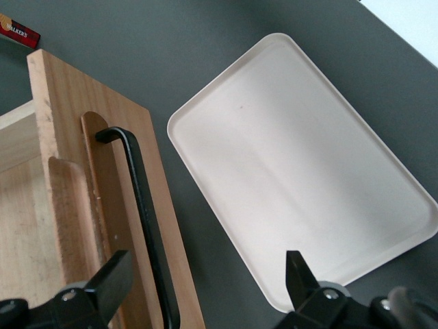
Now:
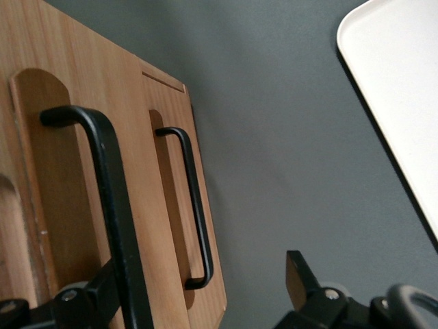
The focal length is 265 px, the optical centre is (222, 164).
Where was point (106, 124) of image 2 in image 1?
moved
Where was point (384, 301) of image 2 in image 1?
on the gripper
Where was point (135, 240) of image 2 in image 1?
on the gripper
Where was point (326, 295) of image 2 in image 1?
on the gripper
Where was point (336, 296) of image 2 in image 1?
on the gripper
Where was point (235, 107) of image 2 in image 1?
hidden
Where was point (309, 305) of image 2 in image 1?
on the gripper
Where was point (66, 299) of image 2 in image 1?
on the gripper
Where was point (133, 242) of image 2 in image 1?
on the gripper
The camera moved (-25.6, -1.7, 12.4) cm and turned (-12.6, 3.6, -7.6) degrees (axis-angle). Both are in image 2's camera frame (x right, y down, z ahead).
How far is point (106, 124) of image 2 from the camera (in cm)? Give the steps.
Match in image 1: it moved, so can't triangulate
Depth by eye ≈ 13.2 cm
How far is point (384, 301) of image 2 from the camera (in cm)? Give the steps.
Match in image 1: it moves with the camera, so can't triangulate
Depth by eye ≈ 9.1 cm
